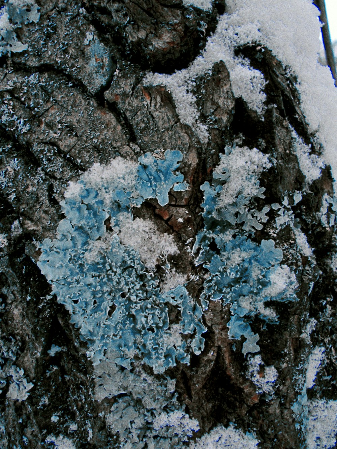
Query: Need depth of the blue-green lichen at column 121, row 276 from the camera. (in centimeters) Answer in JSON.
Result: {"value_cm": 13.9}
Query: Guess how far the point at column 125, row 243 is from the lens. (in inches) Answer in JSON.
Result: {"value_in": 5.5}
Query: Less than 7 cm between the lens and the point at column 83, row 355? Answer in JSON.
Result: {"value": false}
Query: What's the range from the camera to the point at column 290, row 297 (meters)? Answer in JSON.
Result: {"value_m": 0.141}
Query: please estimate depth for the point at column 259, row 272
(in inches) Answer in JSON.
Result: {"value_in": 5.5}
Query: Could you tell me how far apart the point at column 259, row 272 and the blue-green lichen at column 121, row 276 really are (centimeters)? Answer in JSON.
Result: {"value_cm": 4.9}
